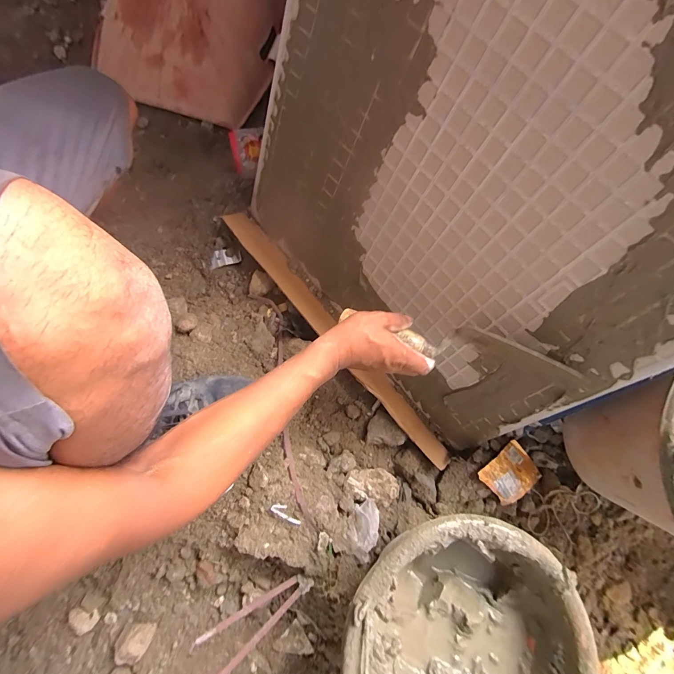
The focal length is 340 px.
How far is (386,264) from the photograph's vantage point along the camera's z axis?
0.50 metres

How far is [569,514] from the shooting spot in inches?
20.26

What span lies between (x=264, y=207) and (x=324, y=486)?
1.668 ft

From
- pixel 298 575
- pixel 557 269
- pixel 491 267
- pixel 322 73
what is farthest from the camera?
pixel 298 575

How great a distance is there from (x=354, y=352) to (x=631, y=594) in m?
0.63

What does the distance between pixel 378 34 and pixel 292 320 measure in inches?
16.23

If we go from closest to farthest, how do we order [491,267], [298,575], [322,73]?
[491,267]
[322,73]
[298,575]

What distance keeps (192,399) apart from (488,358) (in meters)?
0.40

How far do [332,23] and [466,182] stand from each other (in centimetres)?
24.9

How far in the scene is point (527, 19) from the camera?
11.23 inches

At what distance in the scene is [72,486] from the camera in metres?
0.21

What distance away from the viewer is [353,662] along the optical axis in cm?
33.2

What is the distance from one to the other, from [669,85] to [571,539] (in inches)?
21.86

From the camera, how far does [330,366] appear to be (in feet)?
1.25

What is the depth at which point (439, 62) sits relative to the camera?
342mm

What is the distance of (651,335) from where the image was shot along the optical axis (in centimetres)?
31.7

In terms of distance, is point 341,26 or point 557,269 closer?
point 557,269

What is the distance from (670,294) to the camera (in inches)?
11.64

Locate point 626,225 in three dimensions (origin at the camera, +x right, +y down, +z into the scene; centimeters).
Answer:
(25.0, -9.7, 29.7)

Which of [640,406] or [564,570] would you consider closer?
[564,570]

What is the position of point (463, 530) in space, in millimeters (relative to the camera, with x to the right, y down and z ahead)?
(136, 207, 364)

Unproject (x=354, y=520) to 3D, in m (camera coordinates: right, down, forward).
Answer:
(0.027, 0.274, 0.507)
